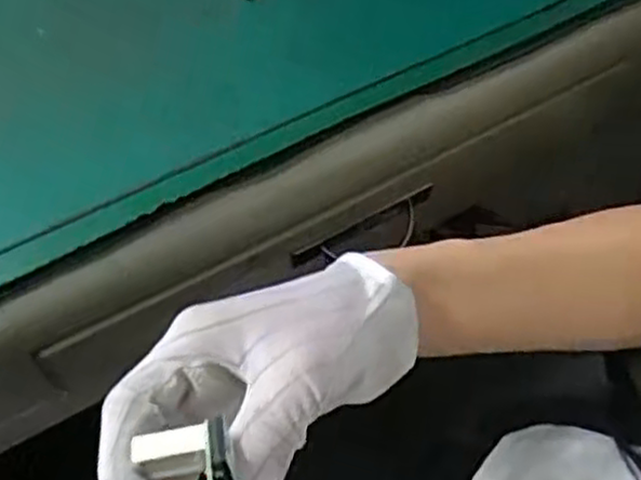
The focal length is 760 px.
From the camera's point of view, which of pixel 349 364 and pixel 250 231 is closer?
pixel 349 364

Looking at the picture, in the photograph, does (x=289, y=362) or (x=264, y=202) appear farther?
(x=264, y=202)

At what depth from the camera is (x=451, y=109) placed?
43.7 centimetres

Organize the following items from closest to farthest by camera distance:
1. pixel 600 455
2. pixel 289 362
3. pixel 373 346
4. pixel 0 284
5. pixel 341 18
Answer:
pixel 289 362
pixel 373 346
pixel 0 284
pixel 600 455
pixel 341 18

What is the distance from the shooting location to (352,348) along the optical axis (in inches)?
12.02

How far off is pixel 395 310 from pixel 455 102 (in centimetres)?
16.1

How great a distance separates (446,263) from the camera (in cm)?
36.3

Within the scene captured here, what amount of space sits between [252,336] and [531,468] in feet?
0.884

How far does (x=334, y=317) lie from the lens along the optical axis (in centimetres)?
30.9

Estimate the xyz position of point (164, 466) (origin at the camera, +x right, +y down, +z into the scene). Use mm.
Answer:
(-52, 74, 255)

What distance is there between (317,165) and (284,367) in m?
0.151

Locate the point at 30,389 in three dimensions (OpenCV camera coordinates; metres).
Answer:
(-0.165, 0.085, 0.432)

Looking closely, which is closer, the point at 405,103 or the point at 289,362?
the point at 289,362

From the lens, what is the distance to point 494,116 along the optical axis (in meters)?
0.460

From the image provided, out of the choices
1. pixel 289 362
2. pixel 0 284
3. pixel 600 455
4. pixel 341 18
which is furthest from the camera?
pixel 341 18

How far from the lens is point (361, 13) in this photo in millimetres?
595

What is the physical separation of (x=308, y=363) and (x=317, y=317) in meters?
0.025

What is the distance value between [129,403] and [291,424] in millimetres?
57

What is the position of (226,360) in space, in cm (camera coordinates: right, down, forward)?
(-3.6, 4.5, 29.0)

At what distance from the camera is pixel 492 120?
46.3 cm

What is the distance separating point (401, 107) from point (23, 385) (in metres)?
0.259

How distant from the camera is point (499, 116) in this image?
46.2 centimetres

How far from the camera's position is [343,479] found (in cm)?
54.0
